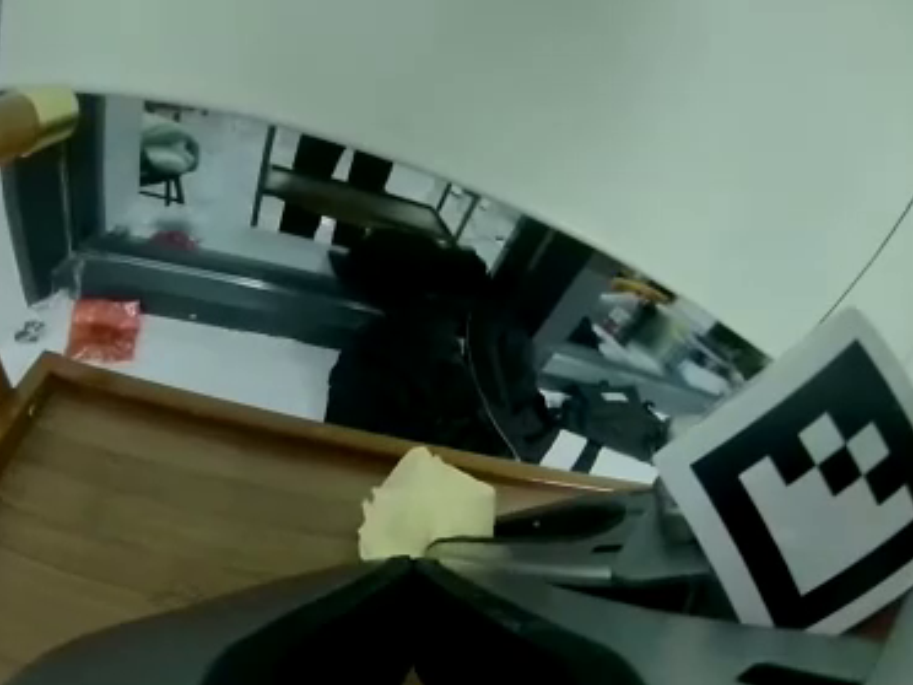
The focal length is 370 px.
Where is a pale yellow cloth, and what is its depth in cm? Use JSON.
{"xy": [425, 504], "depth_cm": 18.0}
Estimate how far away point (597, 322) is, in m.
1.256
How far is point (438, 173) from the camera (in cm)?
40.0
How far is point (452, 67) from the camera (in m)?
0.317
